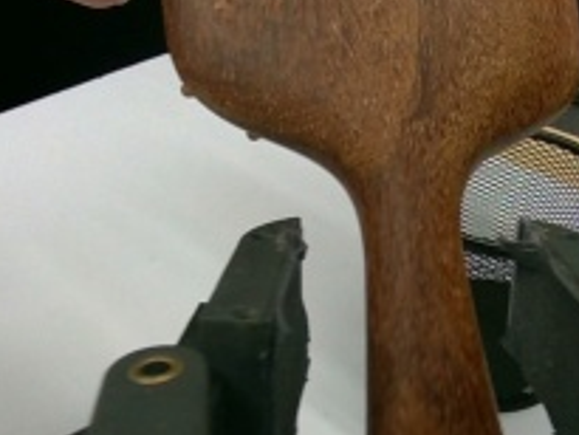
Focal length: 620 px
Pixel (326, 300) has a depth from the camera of 33 centimeters.
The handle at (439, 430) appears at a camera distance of 9 centimeters.
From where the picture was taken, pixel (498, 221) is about 28 centimeters away.
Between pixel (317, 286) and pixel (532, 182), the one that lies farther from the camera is pixel (317, 286).
